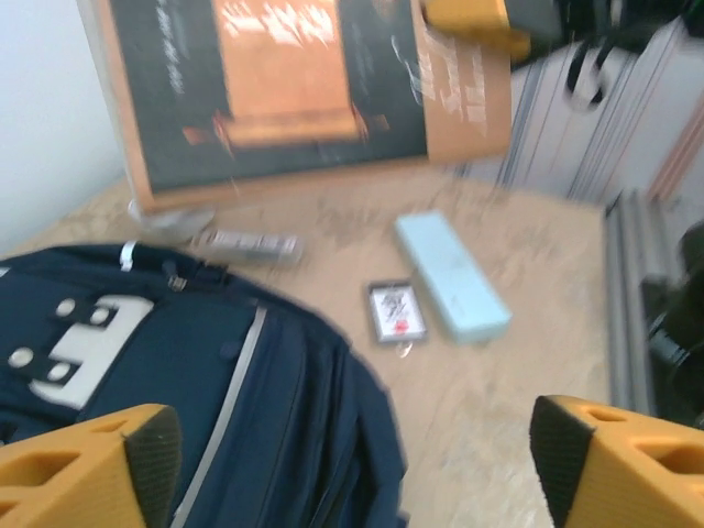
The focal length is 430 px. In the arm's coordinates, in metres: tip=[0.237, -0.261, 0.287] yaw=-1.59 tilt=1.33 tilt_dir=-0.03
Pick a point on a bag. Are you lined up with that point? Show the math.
Bag: pixel (279, 376)
Spot straight below the gripper: below the picture
Gap right in the picture ≈ -0.051 m
Gap up in the picture ≈ 0.134 m
Picture right, in the arm's axes = (cos(yaw), sin(yaw)) = (cos(-1.59), sin(-1.59)) = (-0.019, -1.000)
Picture up, in the arm's axes = (-sin(yaw), cos(yaw)) = (1.000, -0.019)
Move = gap right × picture right + gap up × picture up = -0.051 × (-0.019, -1.000) + 0.134 × (1.000, -0.019) = (0.135, 0.048) m
Target = tip + move = (0.237, -0.261) + (0.135, 0.048) = (0.372, -0.213) m
Distance to move = √(0.135² + 0.048²) = 0.143 m
Lined up (within 0.02 m)? 0.143 ≥ 0.02, so no
